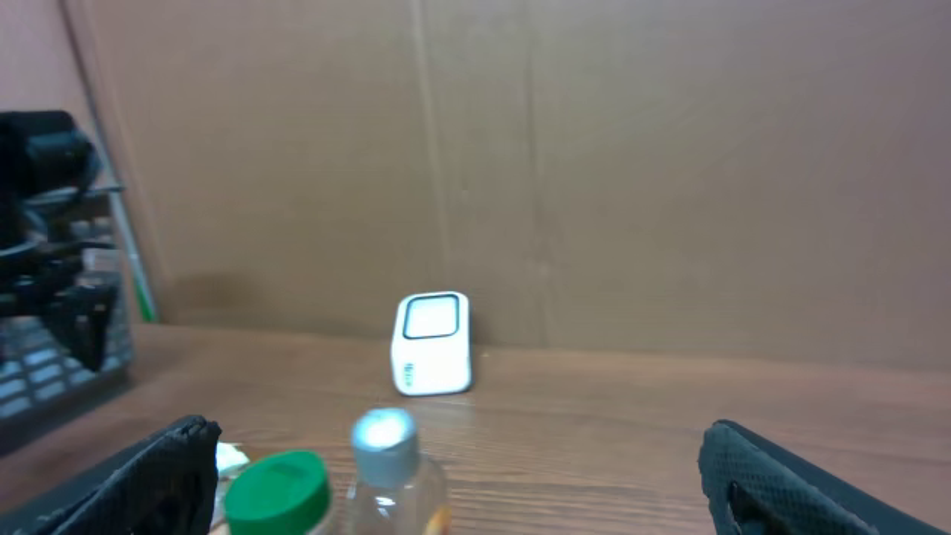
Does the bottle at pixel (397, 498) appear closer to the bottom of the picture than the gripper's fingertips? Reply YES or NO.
YES.
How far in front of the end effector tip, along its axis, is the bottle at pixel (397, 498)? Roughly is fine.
Approximately 0.09 m.
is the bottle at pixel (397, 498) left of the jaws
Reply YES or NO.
YES.
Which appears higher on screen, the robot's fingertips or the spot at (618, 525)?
The robot's fingertips.
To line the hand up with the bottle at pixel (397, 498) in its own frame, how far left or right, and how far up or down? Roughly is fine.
Left 0.04 m, down 0.12 m.
